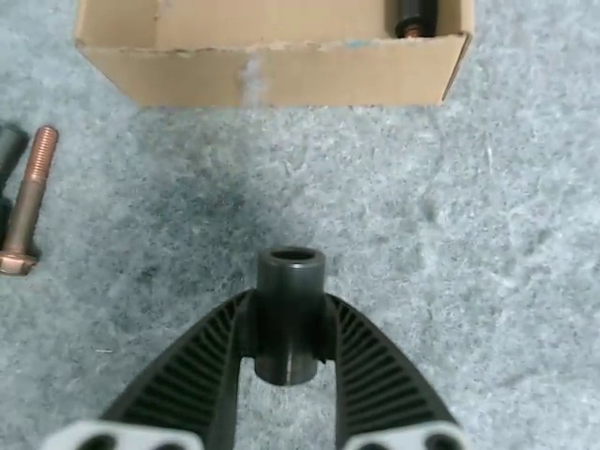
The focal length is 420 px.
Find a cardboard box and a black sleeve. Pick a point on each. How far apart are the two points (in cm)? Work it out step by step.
Cardboard box: pixel (273, 66), depth ≈ 16.8 cm
Black sleeve: pixel (292, 300), depth ≈ 11.6 cm
Offset across the image ≈ 8.4 cm
Depth offset = 16.8 - 11.6 = 5.2 cm
Distance = sqrt(offset across the image^2 + depth offset^2) = sqrt(8.4^2 + 5.2^2) = 9.9 cm
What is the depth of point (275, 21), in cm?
21.3
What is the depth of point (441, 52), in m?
0.160
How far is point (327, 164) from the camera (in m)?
0.196
